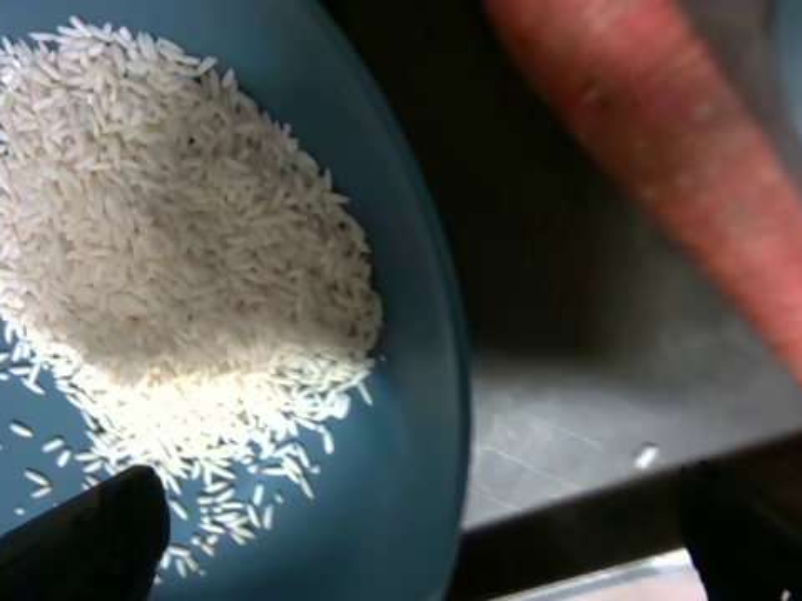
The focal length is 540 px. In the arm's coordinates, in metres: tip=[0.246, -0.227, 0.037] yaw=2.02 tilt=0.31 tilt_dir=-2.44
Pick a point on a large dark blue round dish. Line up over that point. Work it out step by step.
Large dark blue round dish: at (360, 543)
Spot straight below the gripper: (424, 433)
Offset right in the picture ~ -0.014 m
Offset up in the picture ~ -0.030 m
Picture right, in the arm's axes = (cos(yaw), sin(yaw)) = (cos(2.02), sin(2.02)) = (-0.434, 0.901)
Picture up, in the arm's axes = (-sin(yaw), cos(yaw)) = (-0.901, -0.434)
Move = offset right * picture right + offset up * picture up = -0.014 * (-0.434, 0.901) + (-0.030) * (-0.901, -0.434) = (0.033, 0.000) m
New position = tip + move = (0.246, -0.227) + (0.033, 0.000) = (0.279, -0.227) m
Length of the move = sqrt(0.033**2 + 0.000**2) = 0.033 m
Lined up to begin with (within 0.02 m)? 0.033 >= 0.02, so no
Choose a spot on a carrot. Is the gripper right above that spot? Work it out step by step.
Carrot: at (612, 57)
Spot straight below the gripper: (424, 433)
Offset right in the picture ~ 0.034 m
Offset up in the picture ~ 0.076 m
Picture right, in the arm's axes = (cos(yaw), sin(yaw)) = (cos(2.02), sin(2.02)) = (-0.434, 0.901)
Picture up, in the arm's axes = (-sin(yaw), cos(yaw)) = (-0.901, -0.434)
Move = offset right * picture right + offset up * picture up = 0.034 * (-0.434, 0.901) + 0.076 * (-0.901, -0.434) = (-0.083, -0.002) m
New position = tip + move = (0.246, -0.227) + (-0.083, -0.002) = (0.163, -0.229) m
Length of the move = sqrt((-0.083)**2 + (-0.002)**2) = 0.083 m
Lined up (within 0.02 m)? 0.083 >= 0.02, so no
